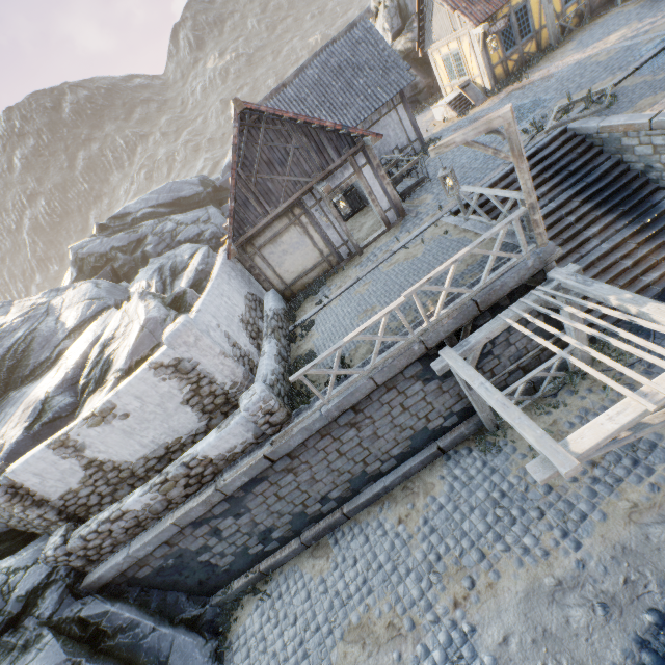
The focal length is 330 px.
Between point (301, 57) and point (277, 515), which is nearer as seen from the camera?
point (277, 515)

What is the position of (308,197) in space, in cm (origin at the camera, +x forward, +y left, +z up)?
(1130, 83, 457)

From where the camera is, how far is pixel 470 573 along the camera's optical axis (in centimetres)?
686

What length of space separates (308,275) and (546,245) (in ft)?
25.3

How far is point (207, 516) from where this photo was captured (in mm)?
8531

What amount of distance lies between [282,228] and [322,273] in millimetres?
2263

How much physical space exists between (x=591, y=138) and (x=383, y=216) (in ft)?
21.2

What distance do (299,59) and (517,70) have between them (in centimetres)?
7109

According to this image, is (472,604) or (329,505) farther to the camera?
(329,505)

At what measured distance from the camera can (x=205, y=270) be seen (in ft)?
61.2

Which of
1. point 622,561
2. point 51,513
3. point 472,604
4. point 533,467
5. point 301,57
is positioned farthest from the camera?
point 301,57

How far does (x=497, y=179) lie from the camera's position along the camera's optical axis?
10.5 metres

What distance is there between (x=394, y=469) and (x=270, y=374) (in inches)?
165

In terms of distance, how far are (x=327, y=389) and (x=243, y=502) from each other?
3737mm

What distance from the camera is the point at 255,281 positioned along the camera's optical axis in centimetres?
1256

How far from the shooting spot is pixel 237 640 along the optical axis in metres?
8.62

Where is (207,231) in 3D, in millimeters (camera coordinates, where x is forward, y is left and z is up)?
(24406, 9190, 7436)

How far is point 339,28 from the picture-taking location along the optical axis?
69.4m

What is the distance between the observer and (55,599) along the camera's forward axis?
7.95 metres

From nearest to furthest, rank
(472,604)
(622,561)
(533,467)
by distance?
(533,467)
(622,561)
(472,604)

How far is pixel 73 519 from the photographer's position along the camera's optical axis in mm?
8797

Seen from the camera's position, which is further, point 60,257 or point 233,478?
point 60,257

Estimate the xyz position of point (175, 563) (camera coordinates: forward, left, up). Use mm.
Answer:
(8883, 4205, -6176)
